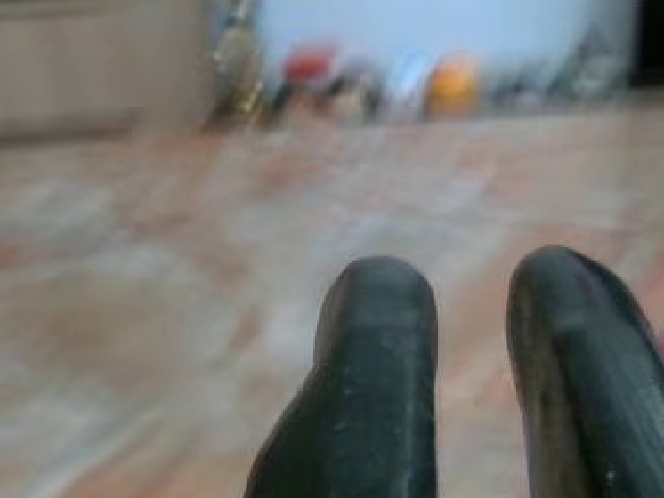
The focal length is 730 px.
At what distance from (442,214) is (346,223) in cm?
7.6

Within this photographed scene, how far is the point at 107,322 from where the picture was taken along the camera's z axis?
0.468m

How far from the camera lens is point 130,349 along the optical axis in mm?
434

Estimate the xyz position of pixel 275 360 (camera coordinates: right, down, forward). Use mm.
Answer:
(-30, 61, 405)

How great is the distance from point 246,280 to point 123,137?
43.8 centimetres

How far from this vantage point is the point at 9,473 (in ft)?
1.127

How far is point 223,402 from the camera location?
14.71 inches

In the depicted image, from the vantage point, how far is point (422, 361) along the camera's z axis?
0.075 m

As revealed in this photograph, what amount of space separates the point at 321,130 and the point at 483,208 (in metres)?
0.330

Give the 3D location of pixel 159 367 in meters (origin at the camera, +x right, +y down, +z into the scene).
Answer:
(-0.093, 0.065, 0.412)

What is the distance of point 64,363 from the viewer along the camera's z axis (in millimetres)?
428

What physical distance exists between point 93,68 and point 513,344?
3.203 feet

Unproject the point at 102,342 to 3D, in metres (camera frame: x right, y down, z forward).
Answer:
(-0.133, 0.055, 0.445)

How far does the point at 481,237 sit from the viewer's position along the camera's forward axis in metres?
0.524

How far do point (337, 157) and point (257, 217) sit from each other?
184mm

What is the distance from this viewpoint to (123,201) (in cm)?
68.7

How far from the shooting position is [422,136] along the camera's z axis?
0.816 m

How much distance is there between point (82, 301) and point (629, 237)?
1.235 ft
